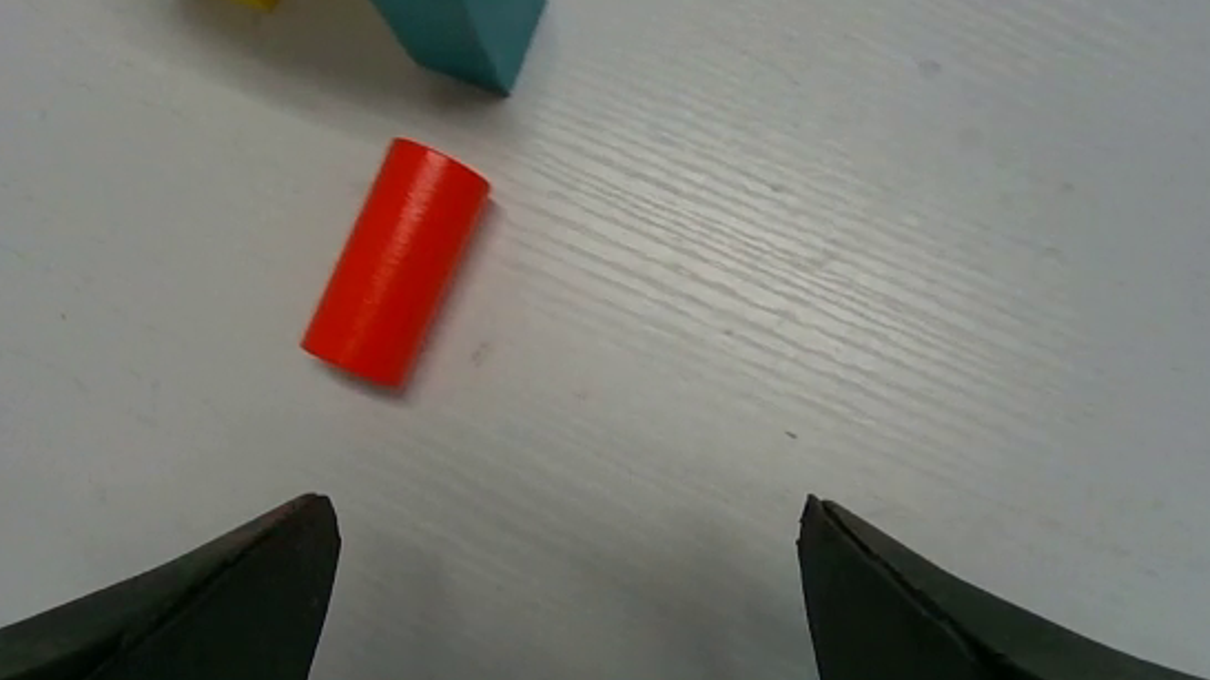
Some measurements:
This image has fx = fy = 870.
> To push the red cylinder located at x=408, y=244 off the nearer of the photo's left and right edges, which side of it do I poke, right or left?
right
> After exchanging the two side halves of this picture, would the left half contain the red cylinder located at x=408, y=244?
no
